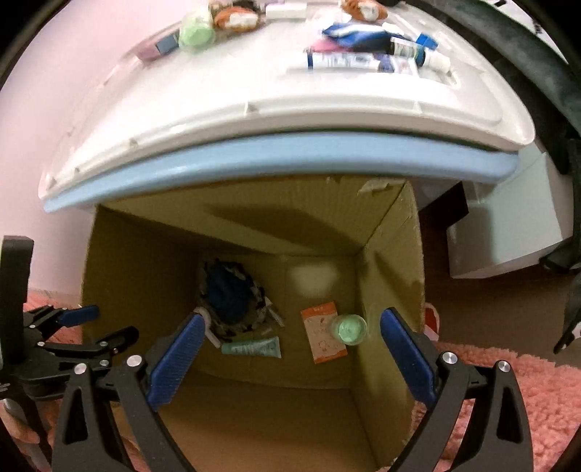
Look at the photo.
measured depth of pixel (x=379, y=232):
25.0 cm
measured depth of pixel (x=225, y=143):
13.0 cm
measured depth of pixel (x=384, y=190):
17.1 cm
measured depth of pixel (x=335, y=182):
16.8 cm
measured depth of pixel (x=273, y=255):
44.0 cm
measured depth of pixel (x=134, y=129):
15.1 cm
